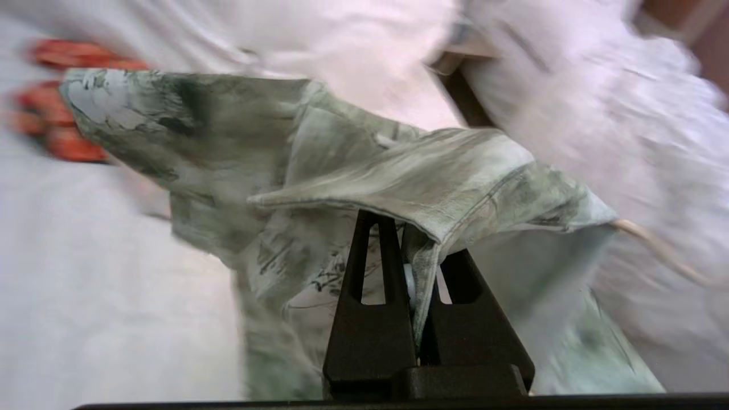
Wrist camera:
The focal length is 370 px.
estimated depth of point (500, 103) (mm) = 1493
point (606, 132) z distance from camera (mm) = 1129
point (711, 369) depth from viewpoint (mm) = 935
depth at point (697, 299) (mm) = 913
depth margin point (557, 45) over point (26, 254) (mm) = 785
direct distance point (557, 45)–point (711, 369) (mm) = 1085
spatial distance point (66, 246) to point (606, 132) (mm) = 1361
